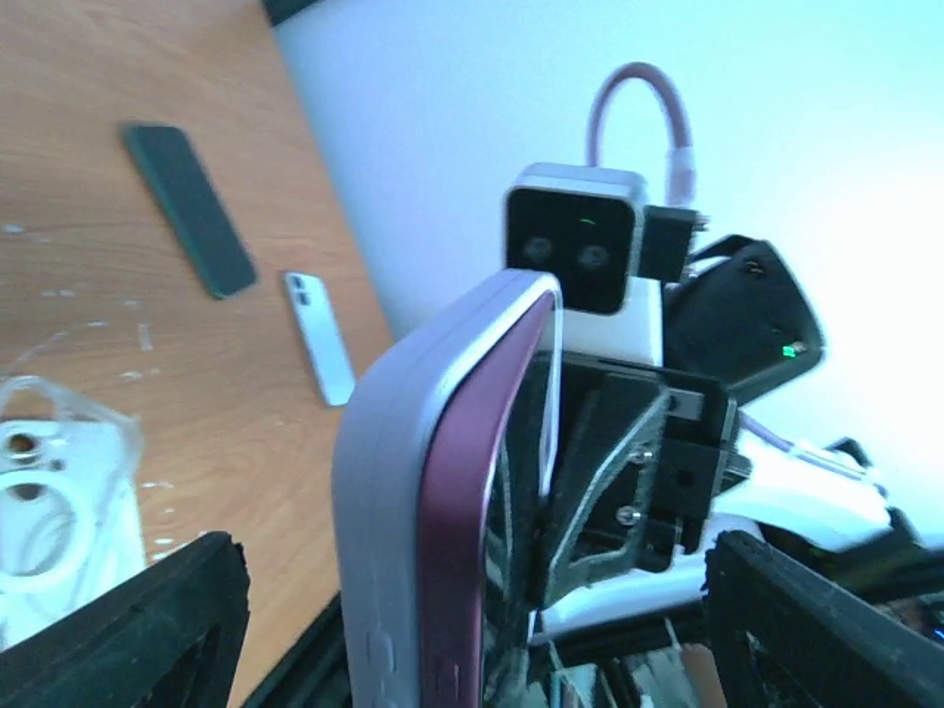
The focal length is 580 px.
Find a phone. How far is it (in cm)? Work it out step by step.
Location: (165, 158)
Endpoints: (147, 124), (239, 290)
Size in the image = √((239 − 147)² + (290 − 124)²) = 190 px
Real size ≈ 14.8 cm
Distance from the camera = focal length × real size / size in the image = 580 × 14.8 / 190 = 45.2 cm
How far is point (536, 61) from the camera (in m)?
0.756
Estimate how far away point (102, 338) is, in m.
0.361
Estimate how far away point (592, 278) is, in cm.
19.0
